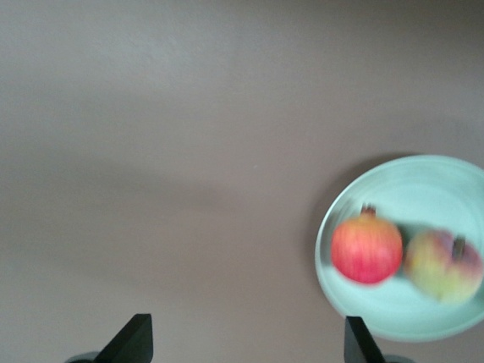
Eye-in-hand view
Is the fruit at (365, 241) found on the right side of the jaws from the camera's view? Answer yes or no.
Yes.
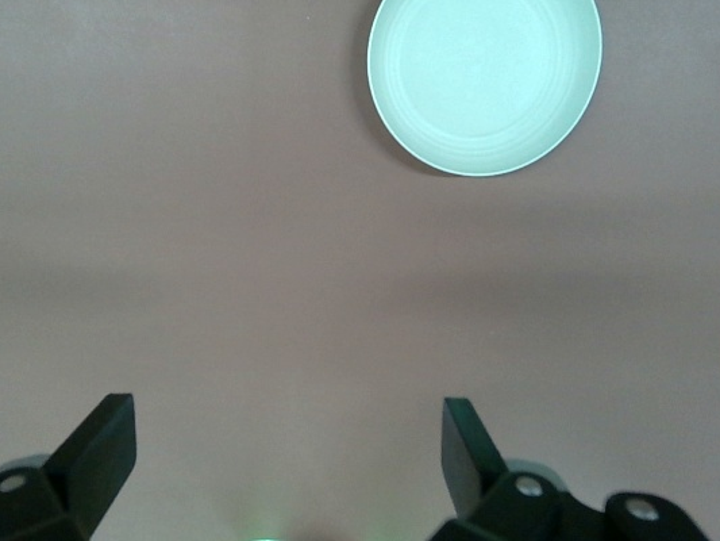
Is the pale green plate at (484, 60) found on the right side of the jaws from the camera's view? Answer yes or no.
Yes.
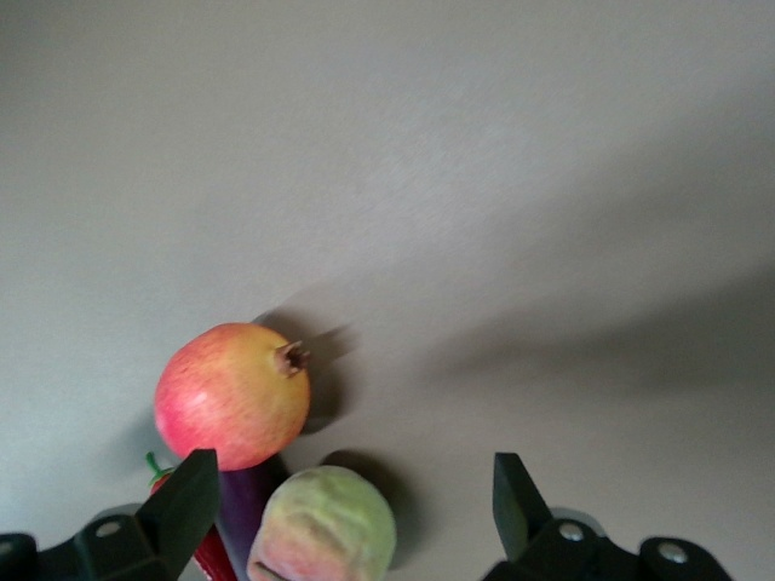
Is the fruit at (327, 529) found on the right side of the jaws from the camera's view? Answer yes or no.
No.
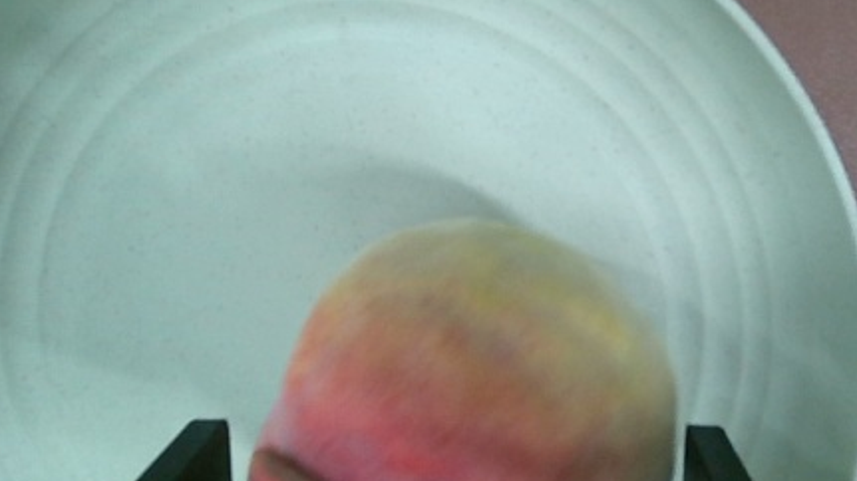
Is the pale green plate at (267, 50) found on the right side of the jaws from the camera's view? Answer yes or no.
No.
